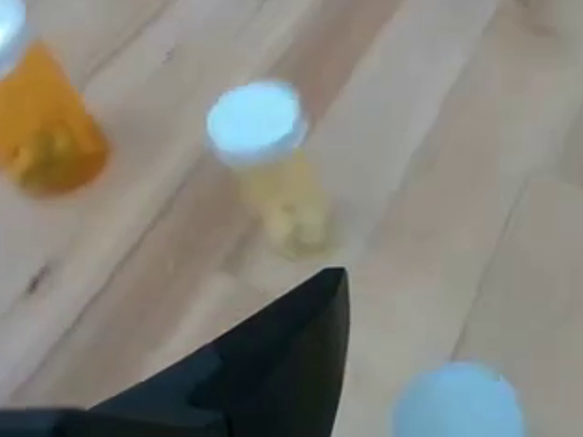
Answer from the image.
depth margin the surface at column 546, row 362 over the small pale-capped bottle at column 458, row 436:
61mm
farther one between the surface at column 263, row 330 and the narrow pale bottle at column 267, row 169:
the narrow pale bottle at column 267, row 169
depth of the surface at column 141, row 178:
258mm
the surface at column 65, row 182 distance from lens:
258mm
depth reading for the surface at column 520, row 197:
209mm
